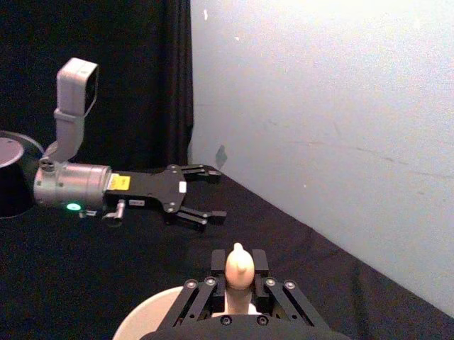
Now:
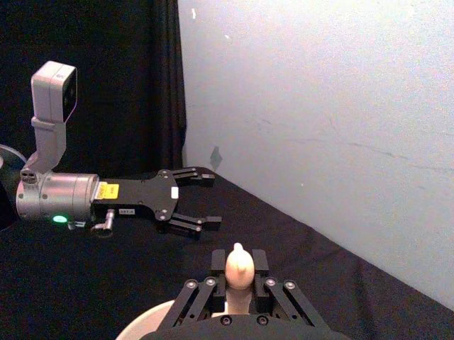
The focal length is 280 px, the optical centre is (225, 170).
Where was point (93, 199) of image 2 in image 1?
[105, 189]
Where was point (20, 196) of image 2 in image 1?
[38, 183]
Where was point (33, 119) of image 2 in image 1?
[56, 111]
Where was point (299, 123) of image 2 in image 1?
[303, 126]
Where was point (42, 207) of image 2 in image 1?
[58, 194]
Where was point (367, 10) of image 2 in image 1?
[374, 20]
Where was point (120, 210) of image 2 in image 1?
[130, 201]
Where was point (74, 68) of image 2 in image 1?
[96, 65]
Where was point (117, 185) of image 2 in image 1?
[128, 178]
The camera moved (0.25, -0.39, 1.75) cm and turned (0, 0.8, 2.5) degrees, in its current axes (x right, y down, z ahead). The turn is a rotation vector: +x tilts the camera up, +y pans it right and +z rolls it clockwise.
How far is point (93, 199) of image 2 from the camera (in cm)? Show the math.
Same point in image 1: (105, 189)
Lens distortion: small
With the camera's turn undone = (105, 189) rotated by (0, -0.8, -2.5) degrees = (101, 194)
Disparity in x = 101 − 93 = 8 px, too small to triangulate
Depth ≈ 32.0 cm
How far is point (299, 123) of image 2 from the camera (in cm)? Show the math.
Same point in image 1: (303, 126)
Lens distortion: small
With the camera's turn undone = (303, 126) rotated by (0, -0.8, -2.5) degrees = (297, 123)
Disparity in x = 297 − 299 = -2 px, too small to triangulate
Depth ≈ 53.3 cm
